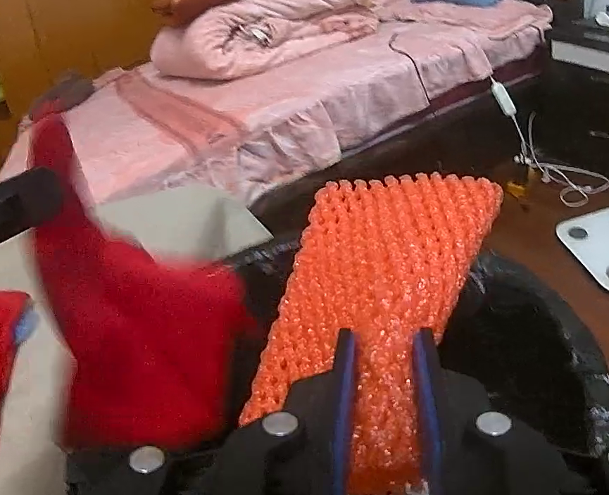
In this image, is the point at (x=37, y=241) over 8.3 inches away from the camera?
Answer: Nope
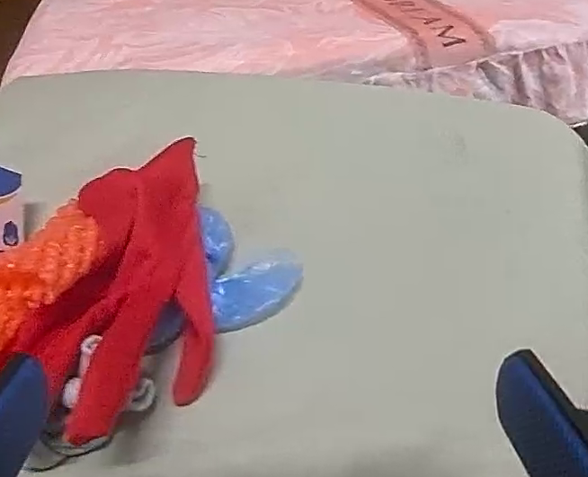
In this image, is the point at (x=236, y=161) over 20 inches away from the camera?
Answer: Nope
